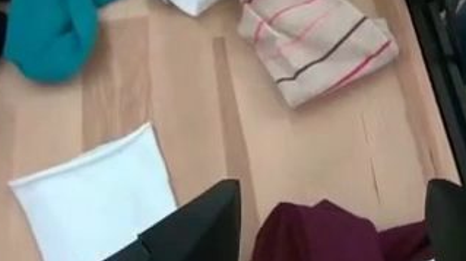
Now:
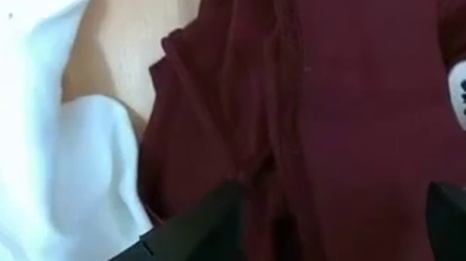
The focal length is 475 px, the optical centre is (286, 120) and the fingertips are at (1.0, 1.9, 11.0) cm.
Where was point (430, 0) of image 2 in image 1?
[376, 242]
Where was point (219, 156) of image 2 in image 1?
out of view
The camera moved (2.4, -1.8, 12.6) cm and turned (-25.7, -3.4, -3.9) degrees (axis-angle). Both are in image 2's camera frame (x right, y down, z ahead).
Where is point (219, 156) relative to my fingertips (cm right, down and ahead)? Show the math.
Same point in image 1: out of view, so can't triangulate
Estimated depth ≈ 13.4 cm
Right of the camera = (x − centre x) × depth ÷ focal length = (219 − 286) × 13.4 ÷ 475 = -1.9 cm
Down from the camera = (y − centre y) × depth ÷ focal length = (156 − 120) × 13.4 ÷ 475 = 1.0 cm
Offset = (right, down, depth) − fingertips = (-1.9, 1.0, 13.4) − (1.0, 1.9, 11.0) = (-2.9, -0.9, 2.4) cm
Between the fingers? no
